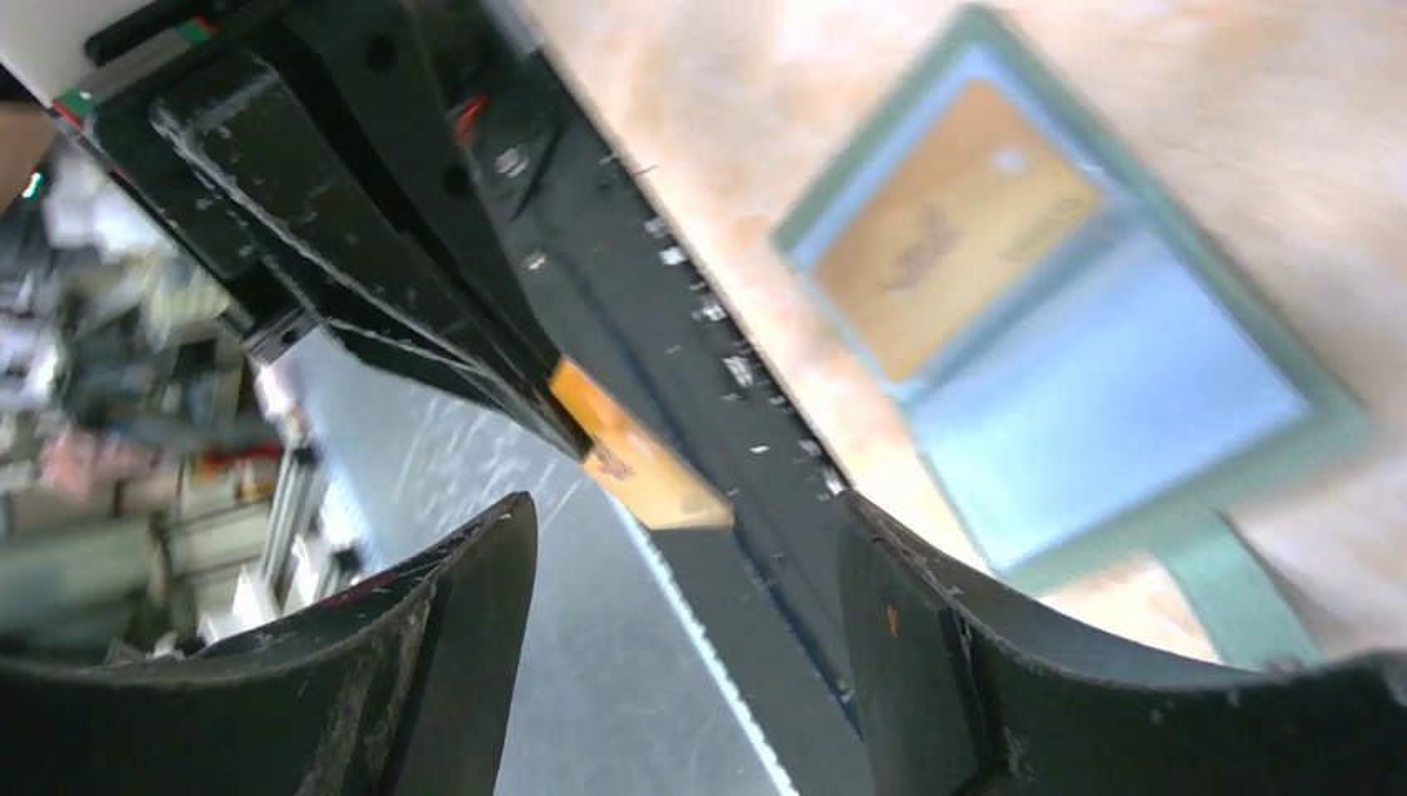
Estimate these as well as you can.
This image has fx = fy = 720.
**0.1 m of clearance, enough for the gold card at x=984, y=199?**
yep

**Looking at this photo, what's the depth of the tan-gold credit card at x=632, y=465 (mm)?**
191

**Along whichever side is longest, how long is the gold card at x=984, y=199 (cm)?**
8.4

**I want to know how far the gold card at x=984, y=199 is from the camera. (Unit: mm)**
216

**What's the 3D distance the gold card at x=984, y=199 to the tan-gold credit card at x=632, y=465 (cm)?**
13.2

